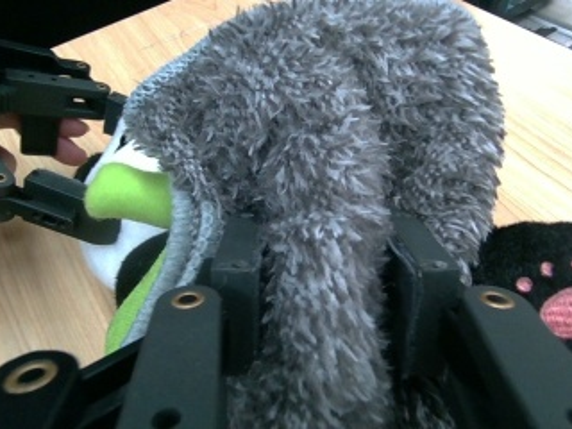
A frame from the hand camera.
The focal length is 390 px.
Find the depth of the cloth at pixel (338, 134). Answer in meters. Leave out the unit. 0.088
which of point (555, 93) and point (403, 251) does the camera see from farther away point (555, 93)
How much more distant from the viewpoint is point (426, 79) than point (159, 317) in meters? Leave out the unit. 0.037
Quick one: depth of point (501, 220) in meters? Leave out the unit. 0.239
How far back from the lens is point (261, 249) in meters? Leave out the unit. 0.081
